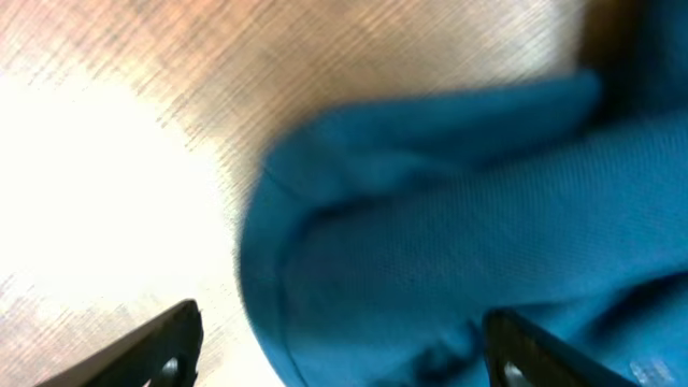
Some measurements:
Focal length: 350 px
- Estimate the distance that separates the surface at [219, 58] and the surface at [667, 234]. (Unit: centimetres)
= 14.1
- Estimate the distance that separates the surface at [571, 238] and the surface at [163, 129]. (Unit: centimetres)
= 12.6
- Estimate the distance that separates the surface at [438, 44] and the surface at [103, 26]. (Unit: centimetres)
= 9.3
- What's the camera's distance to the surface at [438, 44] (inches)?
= 4.0
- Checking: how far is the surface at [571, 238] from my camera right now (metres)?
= 0.103
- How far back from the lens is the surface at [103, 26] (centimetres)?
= 9.3
